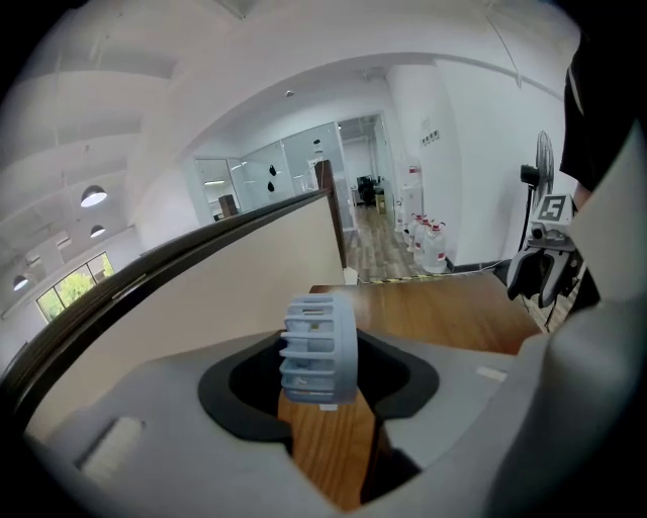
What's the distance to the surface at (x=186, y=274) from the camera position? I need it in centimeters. 15.0
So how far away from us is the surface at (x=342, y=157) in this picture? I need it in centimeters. 286.0
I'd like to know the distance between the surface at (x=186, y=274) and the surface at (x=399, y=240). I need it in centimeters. 276.3
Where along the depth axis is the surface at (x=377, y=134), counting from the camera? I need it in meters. 2.946
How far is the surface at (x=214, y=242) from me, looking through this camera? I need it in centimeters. 19.6
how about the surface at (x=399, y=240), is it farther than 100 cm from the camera yes
